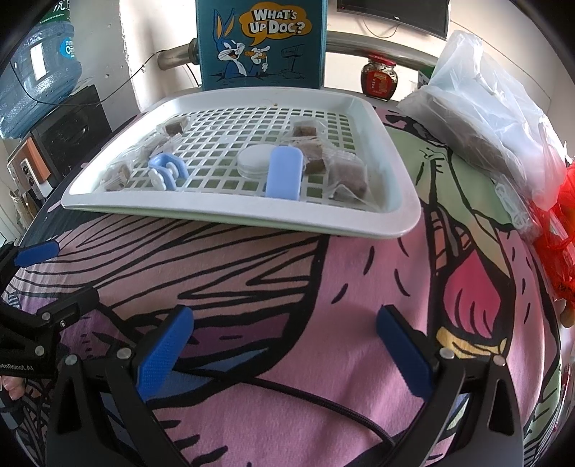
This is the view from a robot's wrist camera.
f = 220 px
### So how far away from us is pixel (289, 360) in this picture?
3.9 in

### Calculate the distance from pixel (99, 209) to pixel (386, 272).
8.2 in

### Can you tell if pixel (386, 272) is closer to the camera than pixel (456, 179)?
Yes

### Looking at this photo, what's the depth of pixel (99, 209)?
4.8 in

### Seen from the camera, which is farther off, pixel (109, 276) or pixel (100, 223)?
Pixel (100, 223)

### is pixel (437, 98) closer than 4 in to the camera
No

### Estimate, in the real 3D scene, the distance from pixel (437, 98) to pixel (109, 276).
18.3 in

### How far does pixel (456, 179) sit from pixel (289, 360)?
10.1 in

